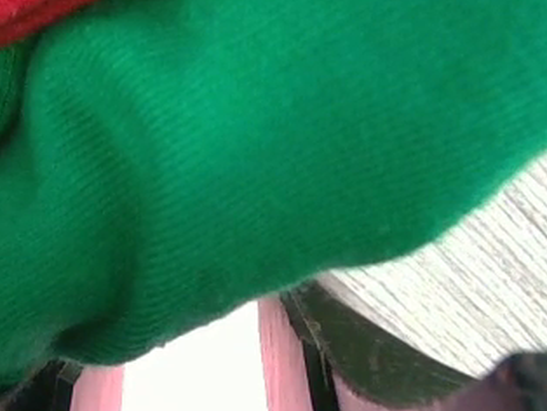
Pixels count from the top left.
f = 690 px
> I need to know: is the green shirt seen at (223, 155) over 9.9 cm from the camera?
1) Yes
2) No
2
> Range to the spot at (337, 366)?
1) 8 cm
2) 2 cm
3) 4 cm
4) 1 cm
1
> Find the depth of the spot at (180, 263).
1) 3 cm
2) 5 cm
2
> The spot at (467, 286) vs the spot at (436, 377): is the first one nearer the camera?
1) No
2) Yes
1
